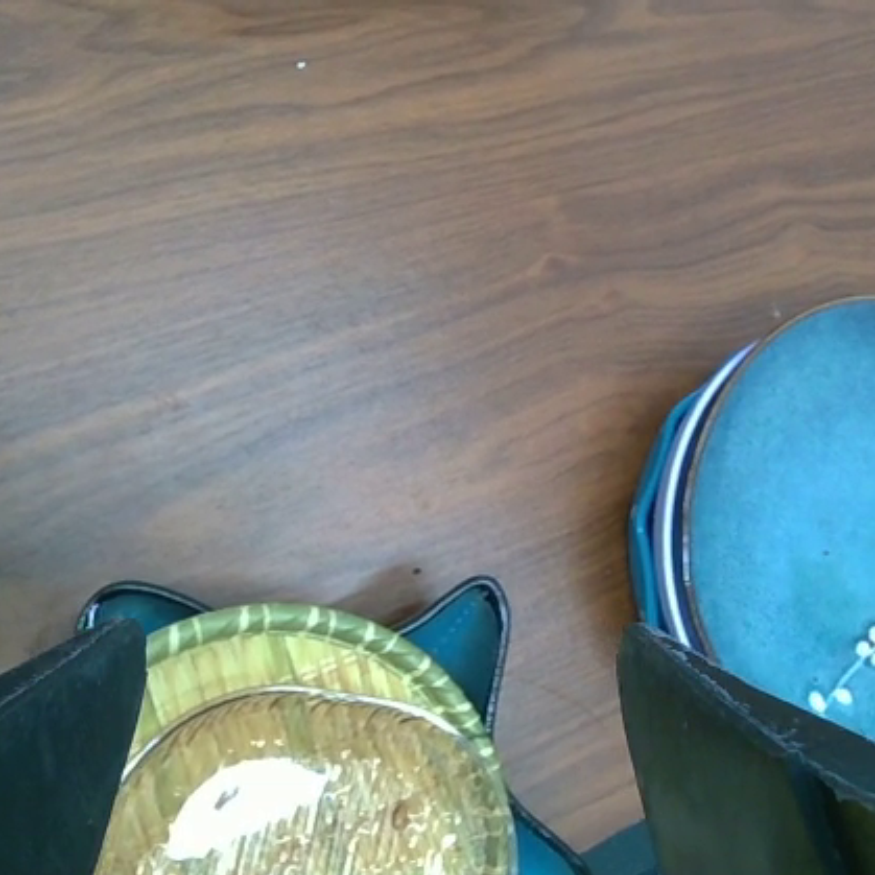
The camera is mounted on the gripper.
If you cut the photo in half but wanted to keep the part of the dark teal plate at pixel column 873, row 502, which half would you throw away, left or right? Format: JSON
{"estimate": "left"}

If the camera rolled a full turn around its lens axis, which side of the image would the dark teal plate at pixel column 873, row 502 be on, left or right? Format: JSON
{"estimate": "right"}

